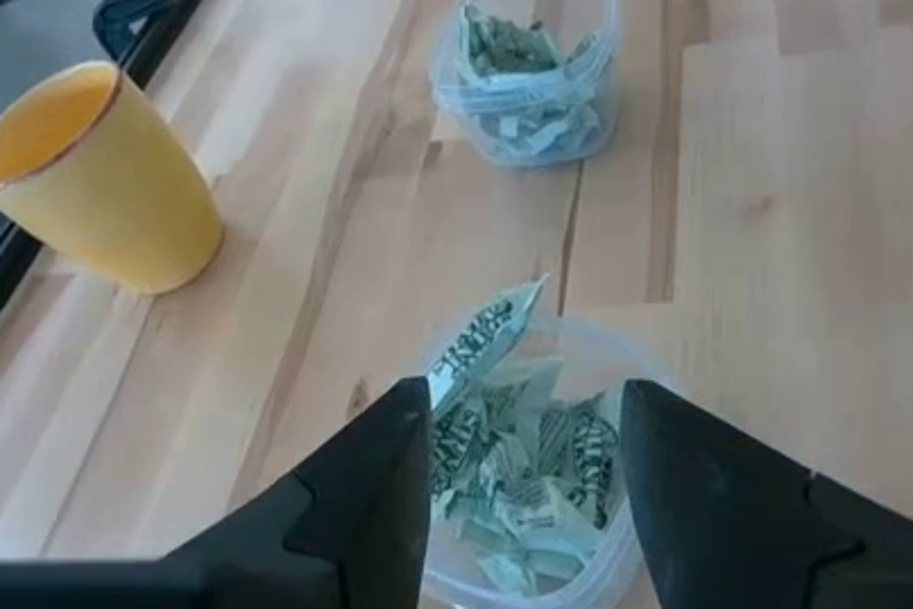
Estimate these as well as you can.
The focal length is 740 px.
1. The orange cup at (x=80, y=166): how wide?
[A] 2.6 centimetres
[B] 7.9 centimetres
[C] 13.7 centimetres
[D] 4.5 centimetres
[B] 7.9 centimetres
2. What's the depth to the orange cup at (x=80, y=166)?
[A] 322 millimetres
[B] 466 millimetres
[A] 322 millimetres
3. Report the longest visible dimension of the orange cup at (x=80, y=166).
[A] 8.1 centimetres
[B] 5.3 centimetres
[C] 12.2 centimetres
[C] 12.2 centimetres
